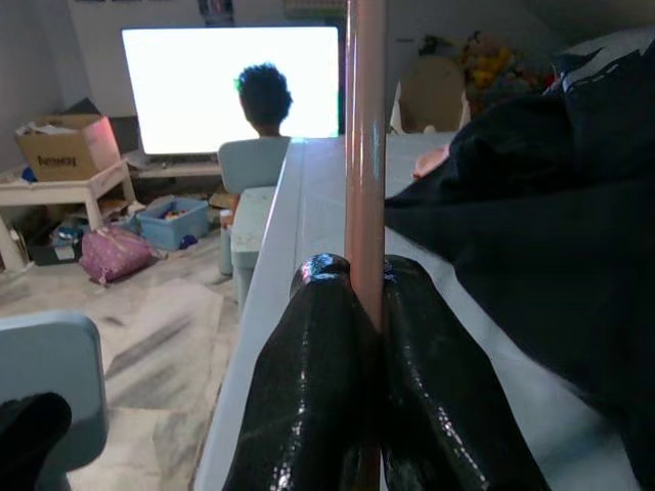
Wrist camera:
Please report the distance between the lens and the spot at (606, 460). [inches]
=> 5.6
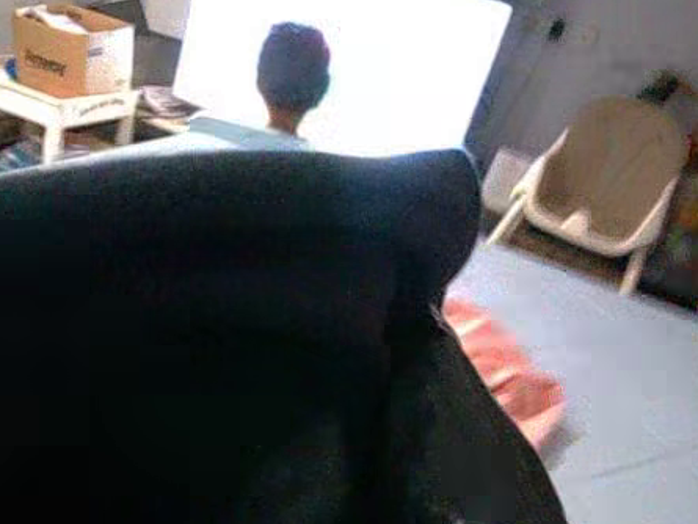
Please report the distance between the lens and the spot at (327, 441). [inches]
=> 2.6
